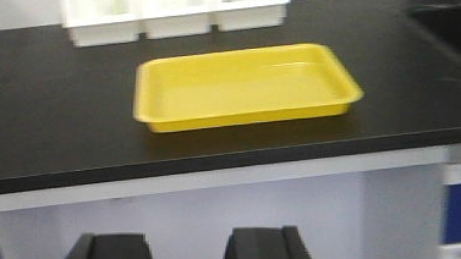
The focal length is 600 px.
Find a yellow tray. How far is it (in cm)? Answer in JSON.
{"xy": [290, 82], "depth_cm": 101.8}
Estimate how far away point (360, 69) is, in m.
1.05
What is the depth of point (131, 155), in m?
0.84
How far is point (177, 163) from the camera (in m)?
0.82
